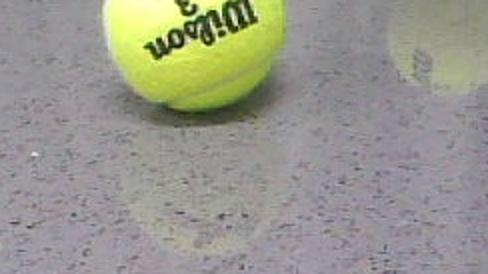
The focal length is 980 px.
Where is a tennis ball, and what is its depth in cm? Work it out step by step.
Position in the image: (195, 5)
Opposite edges: (103, 19), (285, 19)
Span in pixels = 285 - 103 = 182 px
Actual span ≈ 6.7 cm
Depth = focal length × actual span / span in pixels = 980 × 6.7 / 182 = 36.1 cm
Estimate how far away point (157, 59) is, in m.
0.350
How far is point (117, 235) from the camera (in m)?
0.297
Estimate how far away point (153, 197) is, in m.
0.318
